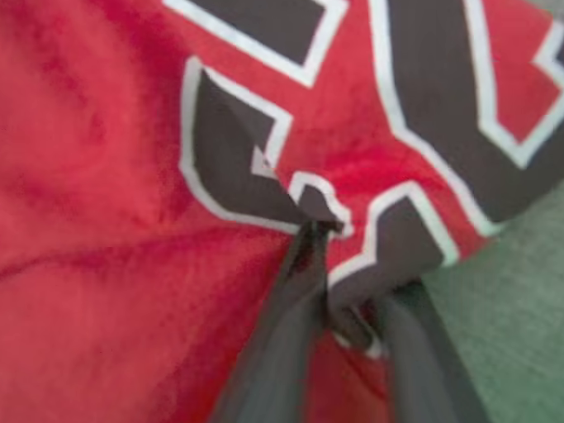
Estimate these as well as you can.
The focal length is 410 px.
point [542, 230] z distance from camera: 0.07 metres
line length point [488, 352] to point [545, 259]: 0.02 metres
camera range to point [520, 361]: 0.08 metres
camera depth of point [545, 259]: 0.07 metres
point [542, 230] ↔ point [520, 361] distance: 0.03 metres
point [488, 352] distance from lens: 0.08 metres
